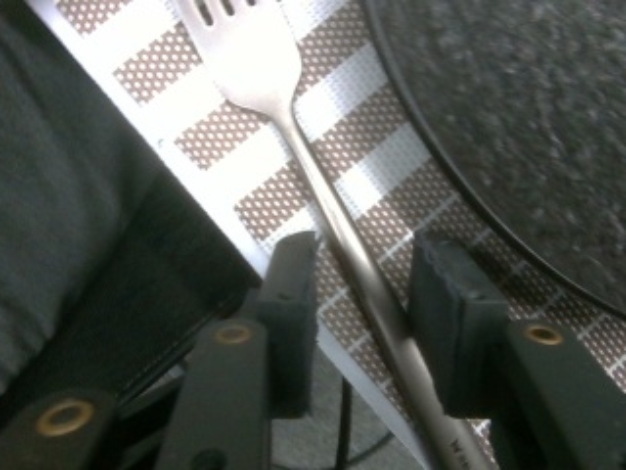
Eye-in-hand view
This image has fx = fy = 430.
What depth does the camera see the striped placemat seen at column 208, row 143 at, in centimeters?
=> about 10.9 cm
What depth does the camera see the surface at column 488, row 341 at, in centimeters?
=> about 7.0 cm
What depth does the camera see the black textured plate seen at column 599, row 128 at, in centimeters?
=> about 10.1 cm
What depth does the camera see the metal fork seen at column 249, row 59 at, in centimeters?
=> about 10.8 cm
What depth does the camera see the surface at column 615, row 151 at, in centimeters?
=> about 10.1 cm
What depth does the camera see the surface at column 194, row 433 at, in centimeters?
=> about 4.9 cm
